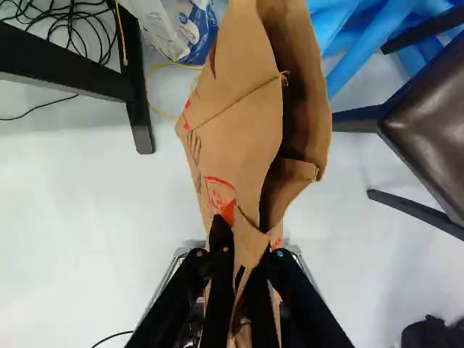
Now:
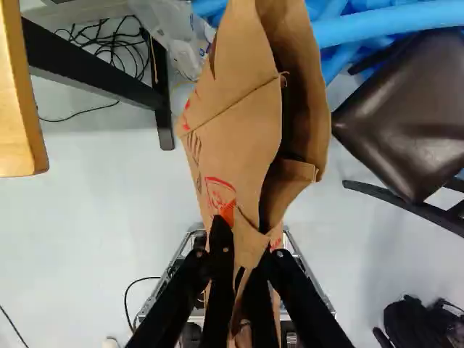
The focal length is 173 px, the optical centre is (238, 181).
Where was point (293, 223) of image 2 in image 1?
[305, 240]
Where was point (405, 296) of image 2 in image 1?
[427, 316]
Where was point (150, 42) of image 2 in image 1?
[116, 10]
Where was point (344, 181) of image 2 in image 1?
[369, 191]
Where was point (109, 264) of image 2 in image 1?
[87, 286]
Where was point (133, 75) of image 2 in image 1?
[97, 58]
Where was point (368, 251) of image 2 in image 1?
[391, 272]
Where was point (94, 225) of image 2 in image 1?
[65, 242]
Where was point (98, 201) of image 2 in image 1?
[67, 216]
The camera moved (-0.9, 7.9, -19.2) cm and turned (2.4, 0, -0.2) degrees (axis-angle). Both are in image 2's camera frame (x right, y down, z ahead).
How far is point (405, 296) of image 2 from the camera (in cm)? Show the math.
In image 1: (427, 316)
Lens distortion: too large to triangulate
Depth ≈ 112.3 cm
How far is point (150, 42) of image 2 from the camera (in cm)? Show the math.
In image 1: (116, 10)
Lens distortion: too large to triangulate
Depth ≈ 78.6 cm
